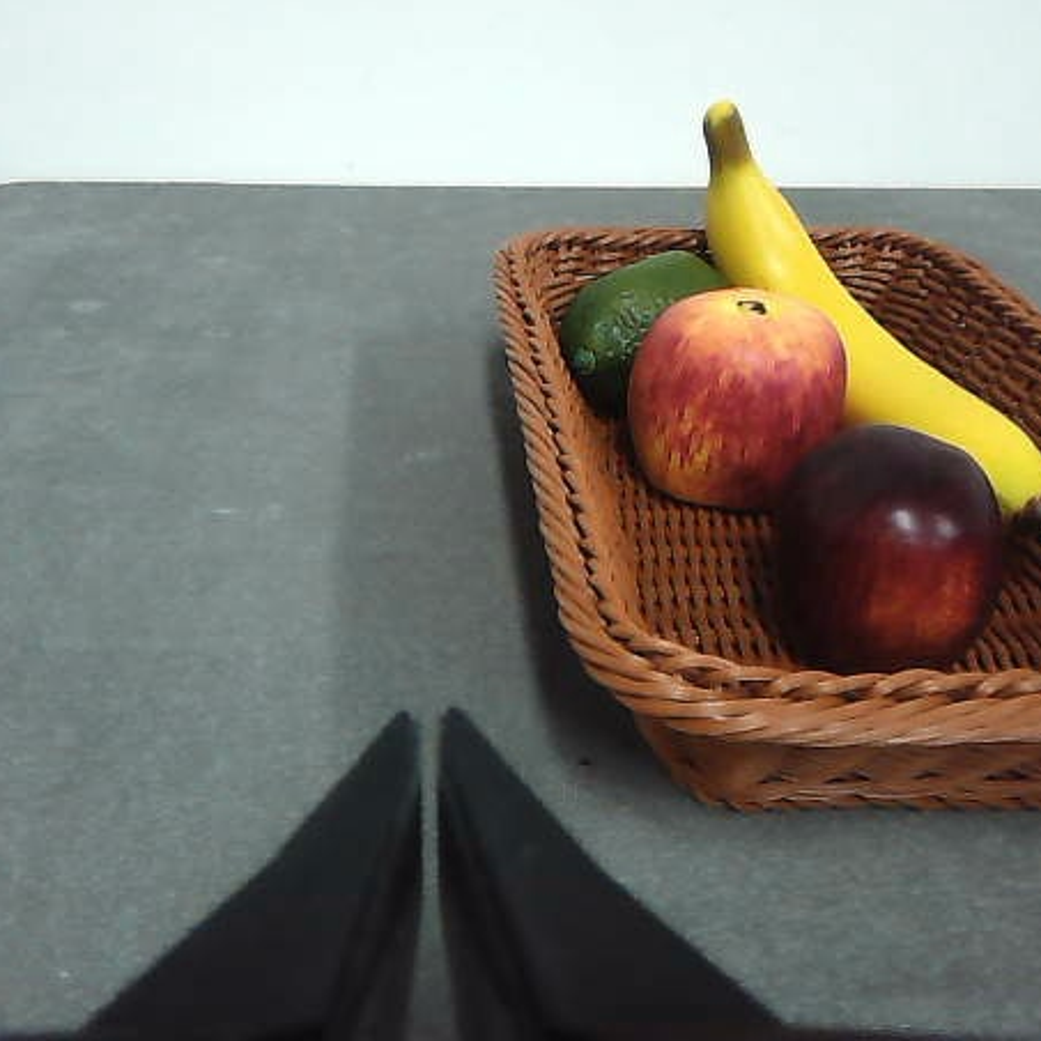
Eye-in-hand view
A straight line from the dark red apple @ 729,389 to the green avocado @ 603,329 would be 77 millimeters long.
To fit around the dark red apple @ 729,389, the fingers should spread 67 millimeters.
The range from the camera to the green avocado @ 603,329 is 391 millimeters.
